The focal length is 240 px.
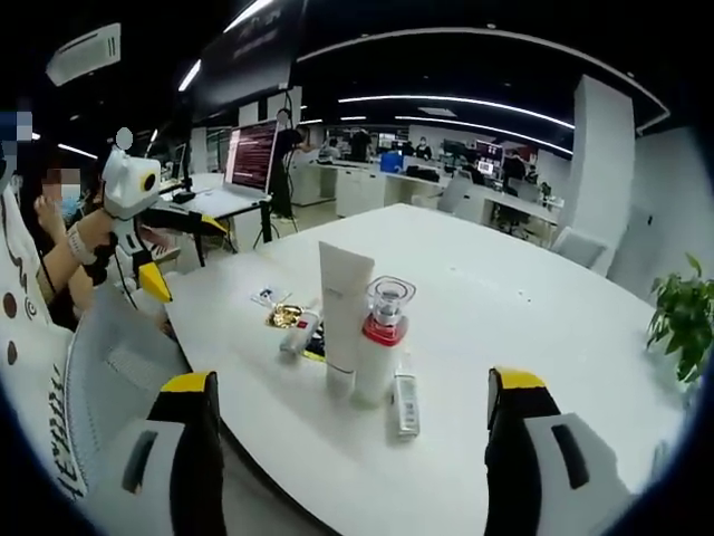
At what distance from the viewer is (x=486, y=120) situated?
3891 mm

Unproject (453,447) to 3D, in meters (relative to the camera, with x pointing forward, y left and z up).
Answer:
(0.200, -0.117, -0.210)

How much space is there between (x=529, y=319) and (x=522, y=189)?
10.934 feet

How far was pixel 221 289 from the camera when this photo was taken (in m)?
0.454

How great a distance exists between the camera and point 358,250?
65.5 centimetres

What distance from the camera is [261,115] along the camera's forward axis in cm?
62.6

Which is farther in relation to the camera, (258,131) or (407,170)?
(407,170)

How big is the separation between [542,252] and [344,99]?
5.174 meters

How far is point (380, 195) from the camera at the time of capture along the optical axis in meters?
2.676

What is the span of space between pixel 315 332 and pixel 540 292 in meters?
0.599

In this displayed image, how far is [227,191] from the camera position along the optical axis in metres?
0.734

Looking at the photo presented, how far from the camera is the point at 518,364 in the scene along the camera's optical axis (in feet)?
0.996

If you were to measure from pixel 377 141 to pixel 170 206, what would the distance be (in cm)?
540.1

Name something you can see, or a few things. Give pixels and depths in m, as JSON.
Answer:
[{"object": "monitor", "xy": [251, 156], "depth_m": 0.643}, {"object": "white tube", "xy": [344, 307], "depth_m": 0.228}]

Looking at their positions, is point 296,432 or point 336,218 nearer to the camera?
point 296,432

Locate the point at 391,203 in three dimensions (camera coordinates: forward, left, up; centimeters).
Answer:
(279.5, -45.8, 79.4)

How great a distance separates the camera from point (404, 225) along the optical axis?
0.892 meters

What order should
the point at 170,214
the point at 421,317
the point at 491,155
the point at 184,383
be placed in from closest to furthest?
the point at 184,383, the point at 170,214, the point at 421,317, the point at 491,155
